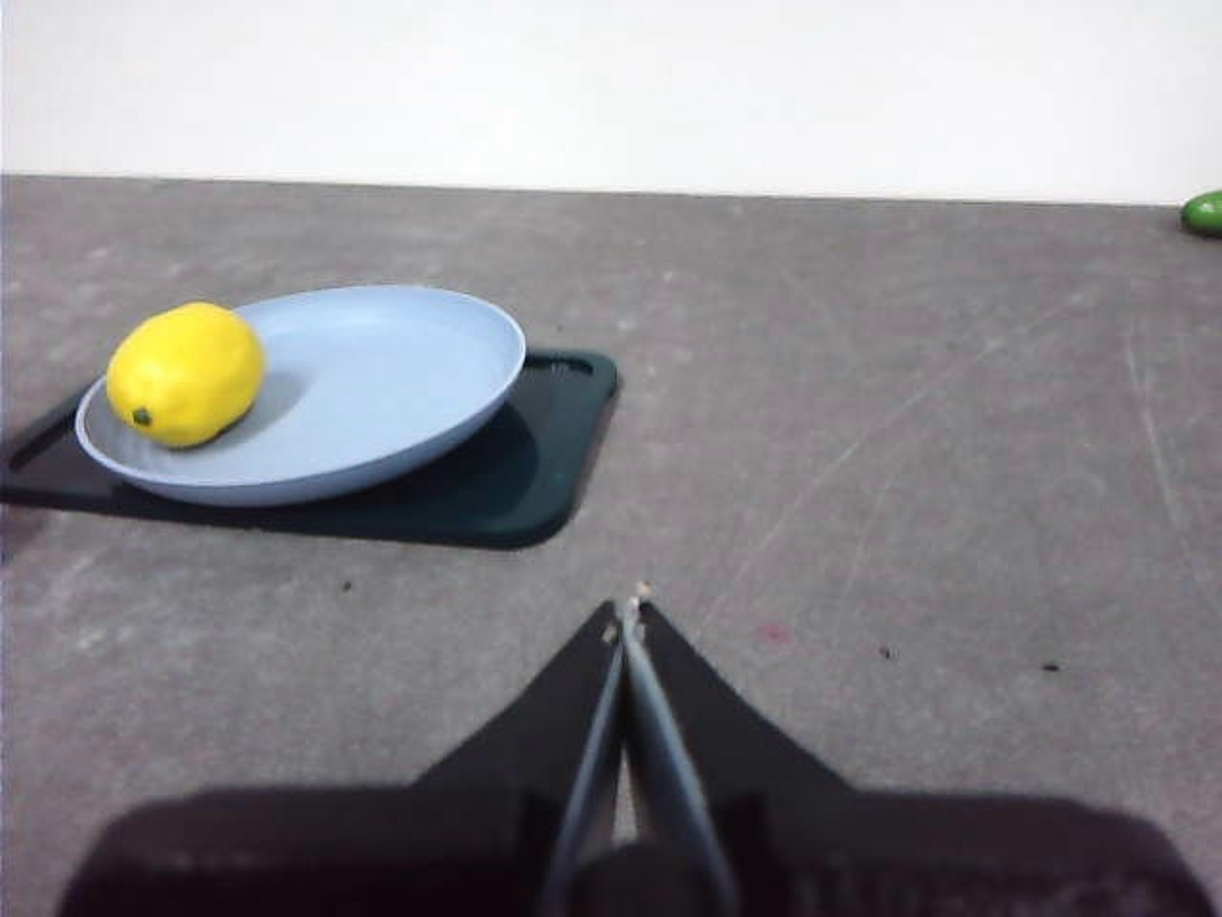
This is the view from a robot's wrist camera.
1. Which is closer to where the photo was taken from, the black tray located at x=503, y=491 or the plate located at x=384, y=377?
The black tray
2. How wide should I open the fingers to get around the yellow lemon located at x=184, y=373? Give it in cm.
About 6.9 centimeters
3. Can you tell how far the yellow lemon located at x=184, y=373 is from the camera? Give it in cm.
About 36.6 centimeters
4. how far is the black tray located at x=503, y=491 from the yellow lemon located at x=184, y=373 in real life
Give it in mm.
About 144 millimeters
